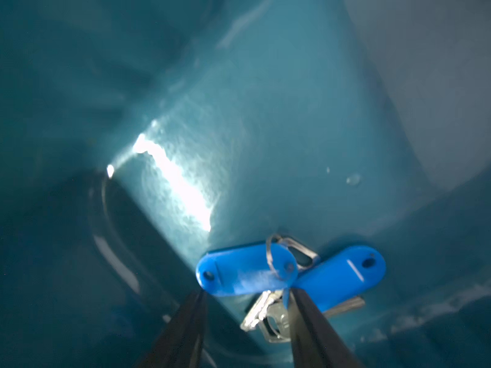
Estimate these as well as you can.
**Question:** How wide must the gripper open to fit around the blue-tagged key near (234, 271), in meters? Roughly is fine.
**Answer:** 0.02 m

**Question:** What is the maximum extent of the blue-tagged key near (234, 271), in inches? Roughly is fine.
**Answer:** 2 in

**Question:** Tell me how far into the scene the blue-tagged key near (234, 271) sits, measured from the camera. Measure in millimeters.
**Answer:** 95 mm

